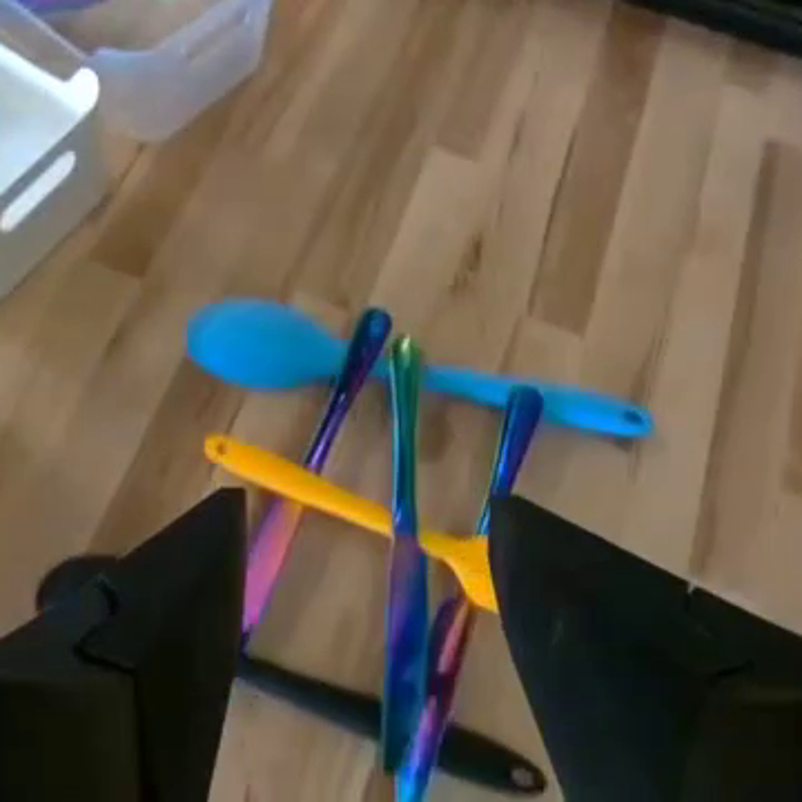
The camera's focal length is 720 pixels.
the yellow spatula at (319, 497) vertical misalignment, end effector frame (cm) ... down 11.6
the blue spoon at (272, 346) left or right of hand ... left
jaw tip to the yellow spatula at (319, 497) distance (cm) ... 26.6
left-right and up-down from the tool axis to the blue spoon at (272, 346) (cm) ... left 2.7 / down 5.5
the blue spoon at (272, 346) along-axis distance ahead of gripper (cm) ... 31.5
